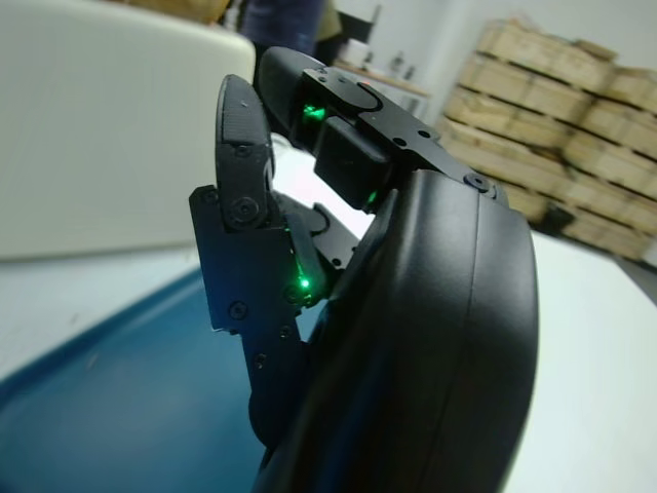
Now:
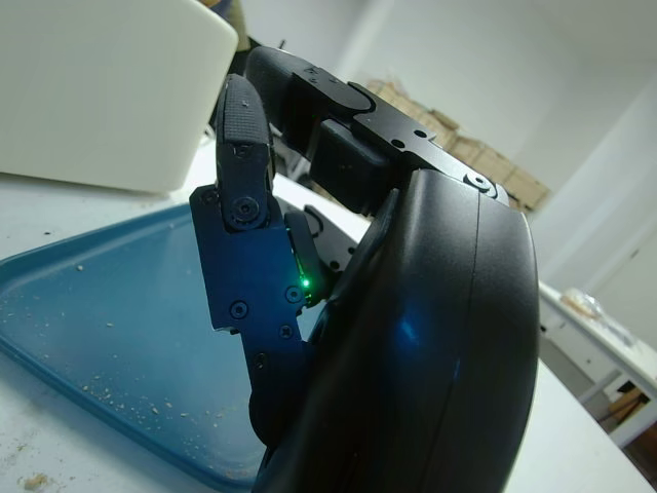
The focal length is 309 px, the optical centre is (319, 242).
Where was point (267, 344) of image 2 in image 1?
on the gripper
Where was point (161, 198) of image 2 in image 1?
hidden
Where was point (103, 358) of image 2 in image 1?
out of view
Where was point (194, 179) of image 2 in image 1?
hidden
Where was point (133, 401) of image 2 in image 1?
out of view
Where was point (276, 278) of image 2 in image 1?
moved
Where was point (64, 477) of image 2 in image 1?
out of view
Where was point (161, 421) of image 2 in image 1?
out of view
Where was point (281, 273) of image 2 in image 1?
moved
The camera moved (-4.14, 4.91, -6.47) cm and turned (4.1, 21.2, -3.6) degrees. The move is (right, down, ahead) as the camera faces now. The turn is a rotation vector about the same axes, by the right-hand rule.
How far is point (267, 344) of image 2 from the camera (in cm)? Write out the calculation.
Match in image 1: it moves with the camera, so can't triangulate
Depth ≈ 7.4 cm
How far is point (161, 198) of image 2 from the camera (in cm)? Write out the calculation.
Match in image 1: hidden, so can't triangulate
Depth ≈ 29.4 cm
